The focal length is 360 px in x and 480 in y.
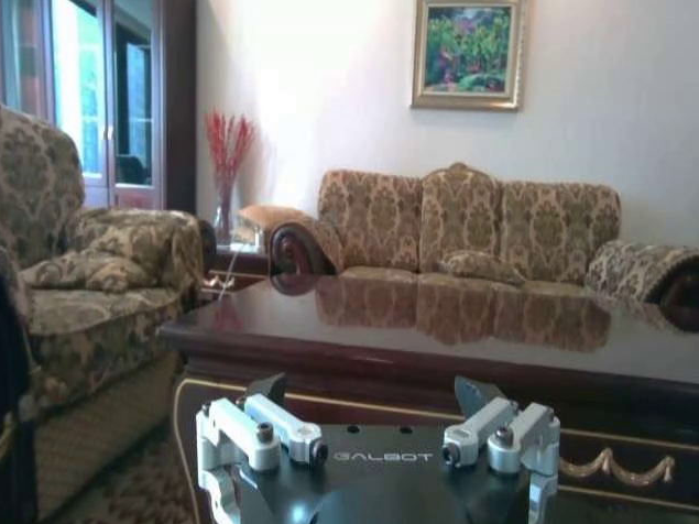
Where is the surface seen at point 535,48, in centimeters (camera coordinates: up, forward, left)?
(118.5, 261.7, -138.2)

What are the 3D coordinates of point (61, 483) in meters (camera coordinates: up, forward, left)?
(-0.485, 1.038, 0.839)

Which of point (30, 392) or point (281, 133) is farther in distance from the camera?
point (281, 133)

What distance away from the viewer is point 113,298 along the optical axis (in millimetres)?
1223

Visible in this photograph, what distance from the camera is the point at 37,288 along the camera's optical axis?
4.166 feet

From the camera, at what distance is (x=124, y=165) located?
108.72 inches

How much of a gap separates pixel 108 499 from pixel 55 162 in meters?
1.15

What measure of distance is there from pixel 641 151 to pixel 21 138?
142.99 inches

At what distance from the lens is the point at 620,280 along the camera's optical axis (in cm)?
195.4

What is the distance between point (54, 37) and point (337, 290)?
3.03 meters

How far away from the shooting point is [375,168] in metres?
2.84

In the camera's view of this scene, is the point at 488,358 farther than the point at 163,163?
No

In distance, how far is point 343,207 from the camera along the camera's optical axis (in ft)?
8.41

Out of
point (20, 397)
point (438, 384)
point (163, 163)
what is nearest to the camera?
point (438, 384)

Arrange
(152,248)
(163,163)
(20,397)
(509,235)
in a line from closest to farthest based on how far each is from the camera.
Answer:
(20,397), (152,248), (509,235), (163,163)

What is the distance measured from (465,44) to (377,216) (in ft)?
3.95

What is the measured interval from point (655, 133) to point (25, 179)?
3.71m

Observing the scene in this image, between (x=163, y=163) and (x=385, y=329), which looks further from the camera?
(x=163, y=163)

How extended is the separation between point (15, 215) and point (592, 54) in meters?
3.44

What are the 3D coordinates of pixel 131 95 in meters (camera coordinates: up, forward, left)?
(0.950, 2.719, 1.651)

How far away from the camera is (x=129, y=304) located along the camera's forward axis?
120.6 cm

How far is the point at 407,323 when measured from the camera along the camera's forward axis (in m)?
0.93

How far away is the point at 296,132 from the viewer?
2.92 m
